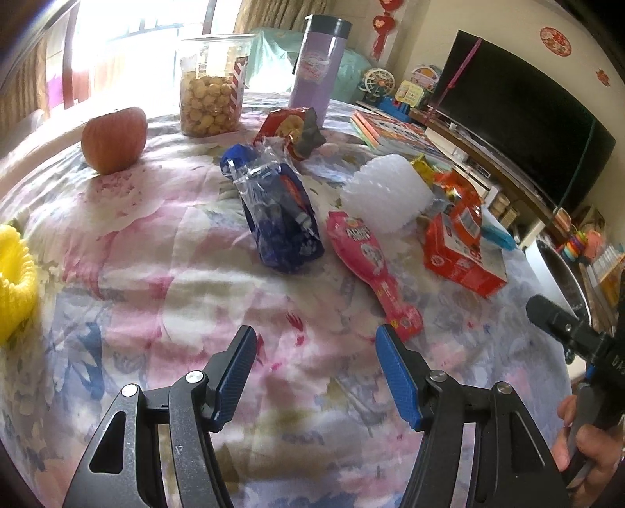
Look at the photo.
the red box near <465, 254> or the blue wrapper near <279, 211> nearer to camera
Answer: Going with the blue wrapper.
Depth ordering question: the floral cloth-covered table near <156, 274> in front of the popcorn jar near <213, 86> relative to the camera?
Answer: Yes
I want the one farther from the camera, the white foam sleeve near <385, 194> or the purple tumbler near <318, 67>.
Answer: I'd go with the purple tumbler.
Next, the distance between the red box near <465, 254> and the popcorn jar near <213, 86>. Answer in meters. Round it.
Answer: Somewhere around 0.34 m.
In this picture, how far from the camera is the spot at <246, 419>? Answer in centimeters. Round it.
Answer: The spot at <246, 419> sits about 11 cm away.
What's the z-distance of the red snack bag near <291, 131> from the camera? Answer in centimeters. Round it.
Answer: Close to 23 cm.
